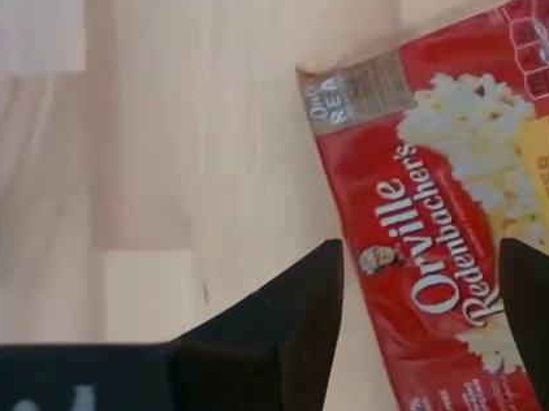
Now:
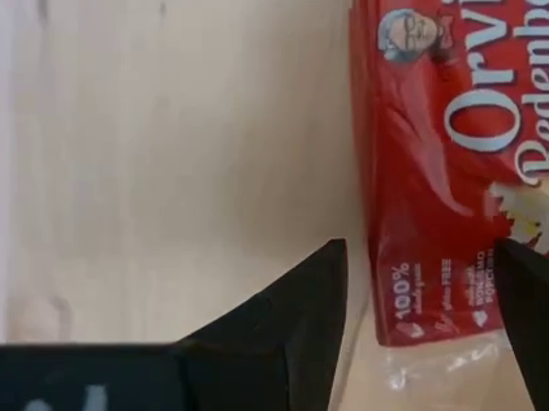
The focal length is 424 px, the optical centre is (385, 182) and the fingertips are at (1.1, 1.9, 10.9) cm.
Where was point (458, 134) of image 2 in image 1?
[423, 305]
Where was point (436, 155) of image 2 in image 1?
[415, 322]
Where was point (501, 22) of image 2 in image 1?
[428, 238]
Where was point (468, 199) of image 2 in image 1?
[445, 347]
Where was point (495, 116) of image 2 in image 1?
[442, 289]
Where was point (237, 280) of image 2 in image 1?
out of view
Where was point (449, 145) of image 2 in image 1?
[420, 313]
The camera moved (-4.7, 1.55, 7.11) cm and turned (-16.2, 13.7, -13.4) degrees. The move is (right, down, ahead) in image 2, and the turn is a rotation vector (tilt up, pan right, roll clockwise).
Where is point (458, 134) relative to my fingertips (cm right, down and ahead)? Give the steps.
Match in image 1: (423, 305)
Lens distortion: small
Corrected for the turn = (423, 305) rotated by (16.2, -13.7, 13.4) degrees = (307, 177)
Parallax in x = 307 - 458 = -151 px
Pixels from centre = 307 - 385 = -78 px
Depth = (focal length · move right - pixels from centre · move ahead) / parallax = (424 · (-4.7) - (-78) · 7.11) / (-151) = (-1992.8 - (-554.58)) / (-151) = -1438.22 / (-151) = 9.5 cm
Right of the camera = (x - centre x) · depth / focal length = (458 - 385) · 9.5 / 424 = 1.6 cm
Down from the camera = (y - centre y) · depth / focal length = (134 - 182) · 9.5 / 424 = -1.1 cm
Offset = (right, down, depth) - fingertips = (1.6, -1.1, 9.5) - (1.1, 1.9, 10.9) = (0.5, -3.0, -1.4) cm
Between the fingers? no
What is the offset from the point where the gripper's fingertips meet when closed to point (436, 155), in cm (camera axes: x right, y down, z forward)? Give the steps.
Match in image 1: (415, 322)
Lens distortion: small
Corrected for the turn = (415, 322) rotated by (16.2, -13.7, 13.4) degrees = (296, 190)
Parallax in x = 296 - 436 = -140 px
Pixels from centre = 296 - 385 = -89 px
Depth = (focal length · move right - pixels from centre · move ahead) / parallax = (424 · (-4.7) - (-89) · 7.11) / (-140) = (-1992.8 - (-632.79)) / (-140) = -1360.01 / (-140) = 9.7 cm
Right of the camera = (x - centre x) · depth / focal length = (436 - 385) · 9.7 / 424 = 1.2 cm
Down from the camera = (y - centre y) · depth / focal length = (155 - 182) · 9.7 / 424 = -0.6 cm
Offset = (right, down, depth) - fingertips = (1.2, -0.6, 9.7) - (1.1, 1.9, 10.9) = (0.1, -2.5, -1.2) cm
Between the fingers? no
